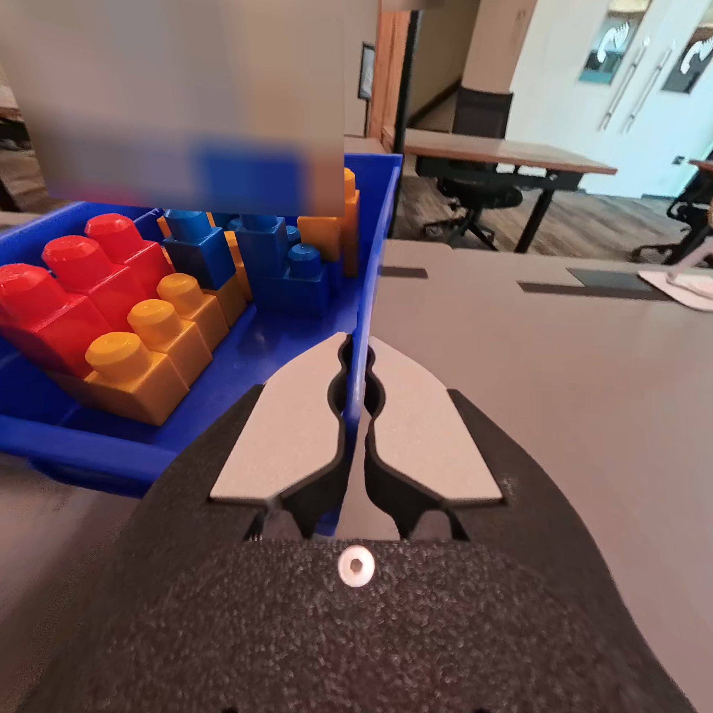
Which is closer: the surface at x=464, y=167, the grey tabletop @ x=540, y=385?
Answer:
grey tabletop @ x=540, y=385
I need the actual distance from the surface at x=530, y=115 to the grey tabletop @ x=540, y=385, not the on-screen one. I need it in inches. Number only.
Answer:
199.8
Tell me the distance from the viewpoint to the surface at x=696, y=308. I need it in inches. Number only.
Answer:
24.8
